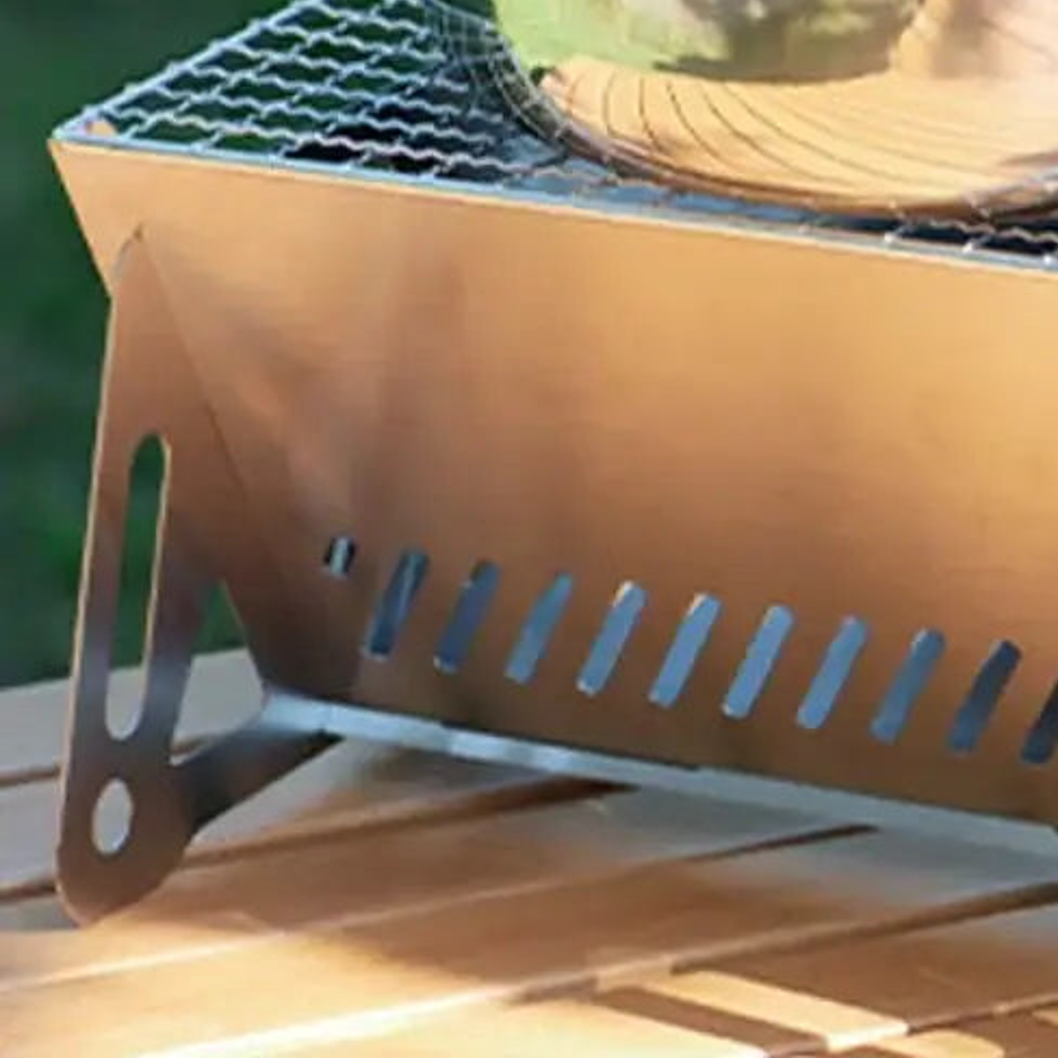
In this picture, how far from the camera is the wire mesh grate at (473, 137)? The camera is 754 mm from the wire mesh grate at (473, 137).
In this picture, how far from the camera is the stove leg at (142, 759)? The camera is 766 mm from the stove leg at (142, 759).
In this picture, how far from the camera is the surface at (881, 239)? The camera is 705 mm from the surface at (881, 239).
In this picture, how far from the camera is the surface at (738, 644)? The camera is 754 mm from the surface at (738, 644).
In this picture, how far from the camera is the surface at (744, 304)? The camera is 719 mm from the surface at (744, 304).
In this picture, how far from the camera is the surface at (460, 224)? The camera is 726 mm from the surface at (460, 224).
